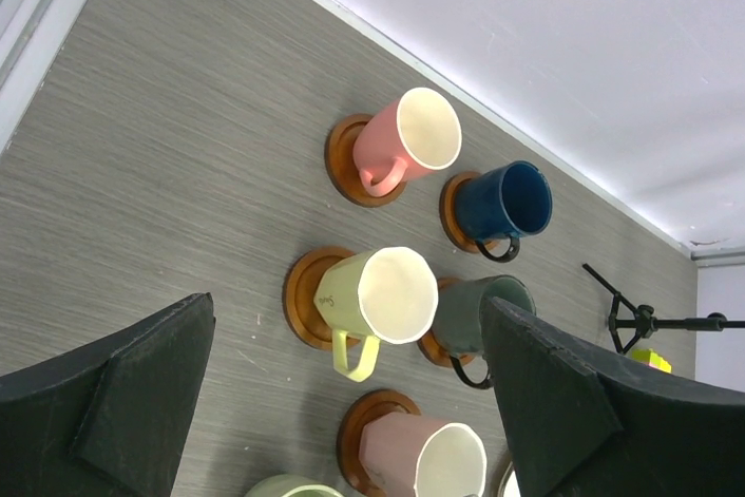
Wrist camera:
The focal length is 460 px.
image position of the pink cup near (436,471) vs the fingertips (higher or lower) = Lower.
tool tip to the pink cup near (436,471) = 364 millimeters.
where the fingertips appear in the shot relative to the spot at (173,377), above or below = Above.
